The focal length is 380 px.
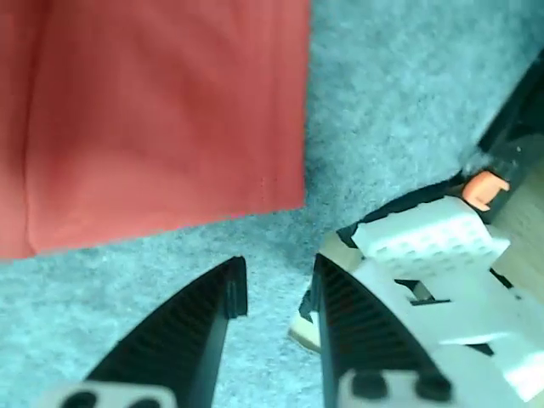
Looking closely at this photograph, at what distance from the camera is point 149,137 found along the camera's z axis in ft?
0.438

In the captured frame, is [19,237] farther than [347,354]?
Yes

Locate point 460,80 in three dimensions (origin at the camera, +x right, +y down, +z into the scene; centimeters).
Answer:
(7.7, -5.1, 15.6)

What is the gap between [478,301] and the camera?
7.39 inches

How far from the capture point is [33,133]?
0.402ft

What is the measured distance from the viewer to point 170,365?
0.085 meters

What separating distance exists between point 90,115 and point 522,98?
0.176m

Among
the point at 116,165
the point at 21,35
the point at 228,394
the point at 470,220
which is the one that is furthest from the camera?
the point at 228,394

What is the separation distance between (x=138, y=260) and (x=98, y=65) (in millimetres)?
81

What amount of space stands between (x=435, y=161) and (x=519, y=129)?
0.041 m

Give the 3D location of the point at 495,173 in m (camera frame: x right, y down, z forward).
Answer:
(0.110, -0.015, 0.189)

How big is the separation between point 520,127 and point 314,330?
5.89 inches

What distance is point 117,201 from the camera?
0.471ft

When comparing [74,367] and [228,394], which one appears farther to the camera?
[228,394]

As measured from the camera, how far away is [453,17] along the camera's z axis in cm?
14.0

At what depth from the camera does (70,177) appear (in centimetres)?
13.3

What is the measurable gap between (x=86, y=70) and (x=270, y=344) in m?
0.169

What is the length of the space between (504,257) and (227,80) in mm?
189

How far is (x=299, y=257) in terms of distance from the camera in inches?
7.41

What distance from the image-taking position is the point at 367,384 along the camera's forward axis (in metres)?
0.075

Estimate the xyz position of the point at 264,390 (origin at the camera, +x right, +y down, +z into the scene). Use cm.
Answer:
(-0.4, 12.3, 25.5)

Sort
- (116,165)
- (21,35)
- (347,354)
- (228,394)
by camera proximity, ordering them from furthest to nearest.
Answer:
(228,394)
(116,165)
(21,35)
(347,354)

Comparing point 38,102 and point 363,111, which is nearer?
point 38,102
